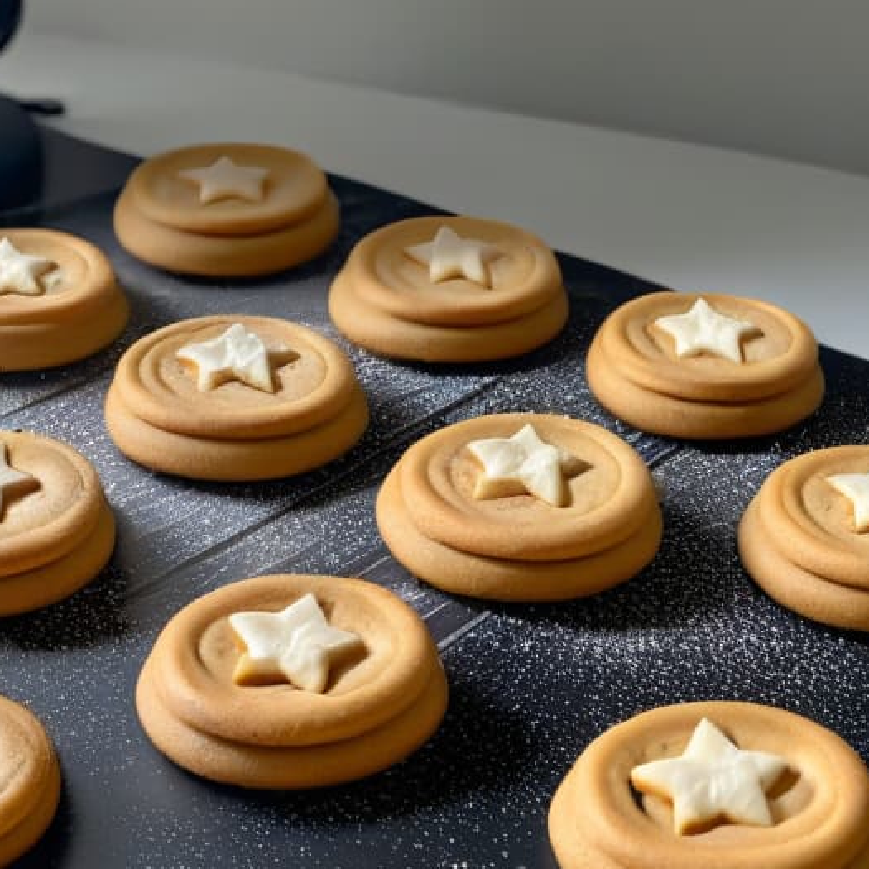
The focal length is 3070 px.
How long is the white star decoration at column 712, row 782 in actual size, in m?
0.028

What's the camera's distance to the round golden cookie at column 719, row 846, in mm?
582

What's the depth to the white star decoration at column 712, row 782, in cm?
59.5

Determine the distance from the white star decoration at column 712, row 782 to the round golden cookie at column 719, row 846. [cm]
1.7

